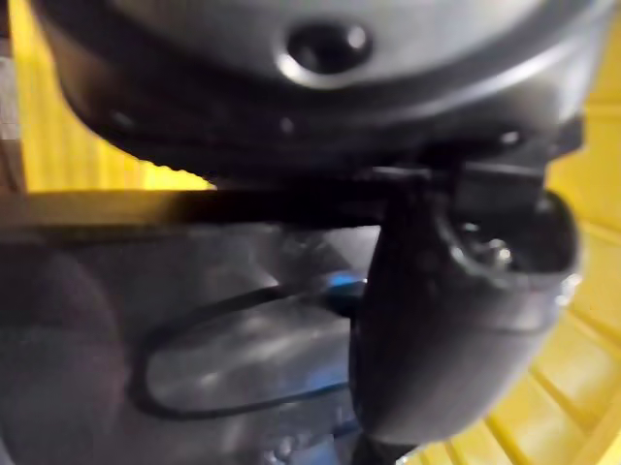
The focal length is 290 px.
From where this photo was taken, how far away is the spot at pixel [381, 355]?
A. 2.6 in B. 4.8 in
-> A
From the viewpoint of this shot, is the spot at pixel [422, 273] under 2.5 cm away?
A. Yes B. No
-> B
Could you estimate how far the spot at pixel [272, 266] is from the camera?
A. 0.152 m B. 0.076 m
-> B
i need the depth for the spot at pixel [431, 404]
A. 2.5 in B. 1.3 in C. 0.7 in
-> A
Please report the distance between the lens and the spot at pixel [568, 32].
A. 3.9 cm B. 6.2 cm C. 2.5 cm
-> A
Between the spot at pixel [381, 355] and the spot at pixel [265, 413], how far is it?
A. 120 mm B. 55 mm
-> B
